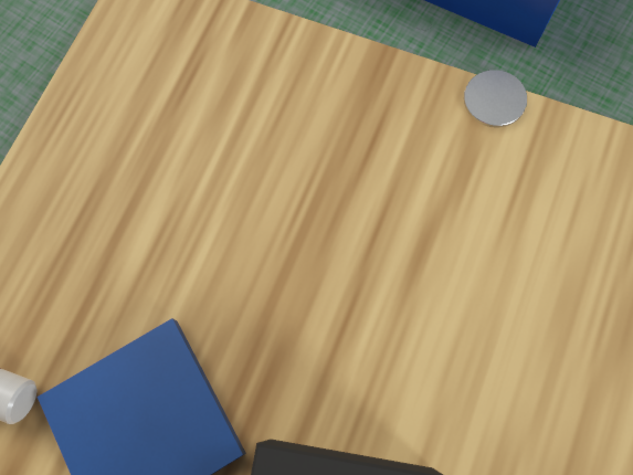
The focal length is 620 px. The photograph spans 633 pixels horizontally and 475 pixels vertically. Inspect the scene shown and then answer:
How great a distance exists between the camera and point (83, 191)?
0.741ft

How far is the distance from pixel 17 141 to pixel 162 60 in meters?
0.063

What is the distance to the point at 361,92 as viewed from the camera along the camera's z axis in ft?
0.757

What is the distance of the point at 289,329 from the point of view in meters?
0.208

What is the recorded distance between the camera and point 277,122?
229 mm

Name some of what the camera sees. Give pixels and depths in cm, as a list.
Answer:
- coin [495,98]: 22.5 cm
- tile [141,419]: 19.6 cm

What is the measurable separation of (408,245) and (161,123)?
0.102 metres

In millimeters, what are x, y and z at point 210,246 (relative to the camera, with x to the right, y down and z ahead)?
(-37, 3, 217)

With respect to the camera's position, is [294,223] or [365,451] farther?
[294,223]

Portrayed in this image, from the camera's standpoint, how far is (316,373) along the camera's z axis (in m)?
0.203

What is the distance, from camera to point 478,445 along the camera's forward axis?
195mm

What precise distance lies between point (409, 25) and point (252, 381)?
0.146 m

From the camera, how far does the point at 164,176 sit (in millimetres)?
226

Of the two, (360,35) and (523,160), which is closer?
(523,160)

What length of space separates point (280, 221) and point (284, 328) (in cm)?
3.8

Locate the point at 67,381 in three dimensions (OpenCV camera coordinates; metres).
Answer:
(-0.080, 0.046, 0.201)

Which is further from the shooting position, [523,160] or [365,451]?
[523,160]

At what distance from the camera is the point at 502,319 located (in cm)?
20.5
